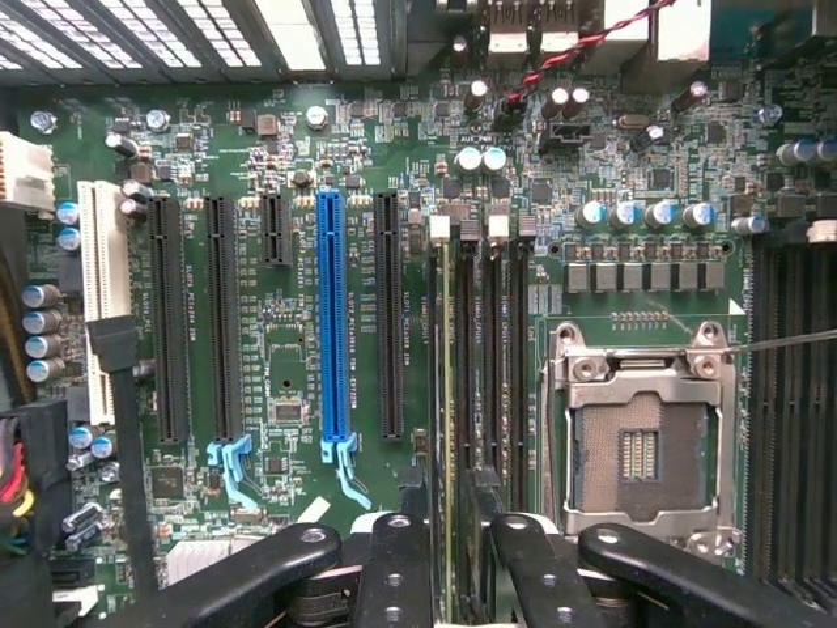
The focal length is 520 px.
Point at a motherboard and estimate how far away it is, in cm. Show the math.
Location: (375, 281)
Edge pixels: (30, 353), (749, 324)
Apparent size = √((749 - 30)² + (353 - 324)²) = 720 px
Physical size ≈ 27.1 cm
Distance = focal length · physical size / apparent size = 520 · 27.1 / 720 = 19.6 cm
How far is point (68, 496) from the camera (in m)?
0.194
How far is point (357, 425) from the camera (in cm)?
19.8
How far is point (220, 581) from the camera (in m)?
0.082
